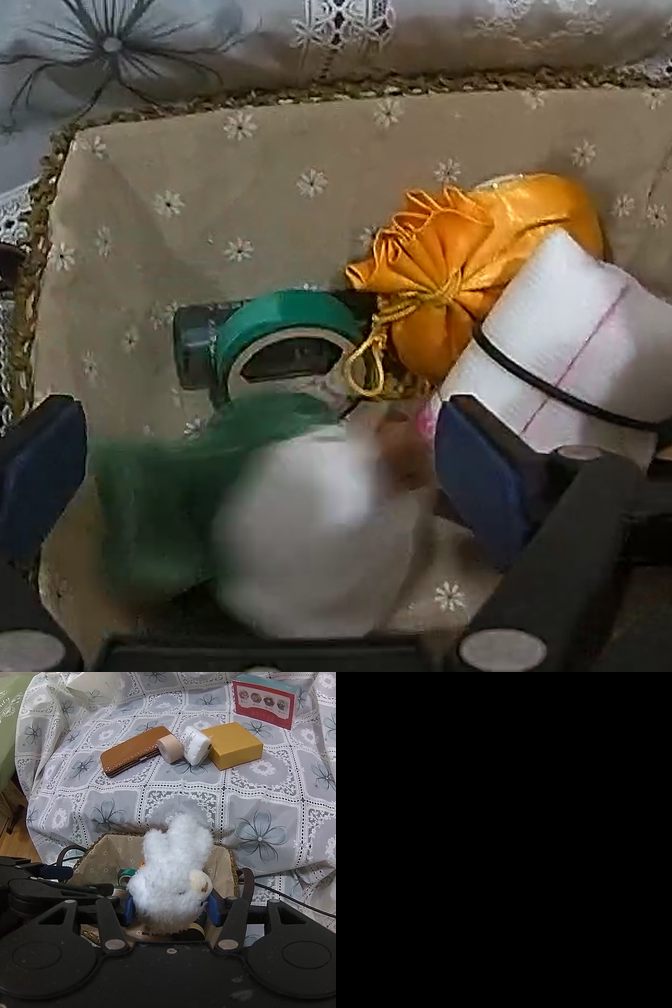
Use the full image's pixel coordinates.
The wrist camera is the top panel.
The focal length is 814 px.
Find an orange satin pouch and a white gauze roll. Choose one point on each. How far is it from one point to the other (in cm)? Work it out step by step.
Orange satin pouch: pixel (489, 254), depth ≈ 22.8 cm
White gauze roll: pixel (598, 353), depth ≈ 19.6 cm
Gap in the image plane ≈ 3.3 cm
Depth gap = 22.8 - 19.6 = 3.2 cm
Total distance = √(gap in the image plane² + depth gap²) = √(3.3² + 3.2²) = 4.6 cm
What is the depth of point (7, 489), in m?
0.103
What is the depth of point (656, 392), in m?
0.200
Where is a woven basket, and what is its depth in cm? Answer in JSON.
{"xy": [368, 88], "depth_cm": 24.9}
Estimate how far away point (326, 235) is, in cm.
27.1
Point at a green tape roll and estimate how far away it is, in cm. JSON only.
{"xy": [287, 336], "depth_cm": 24.7}
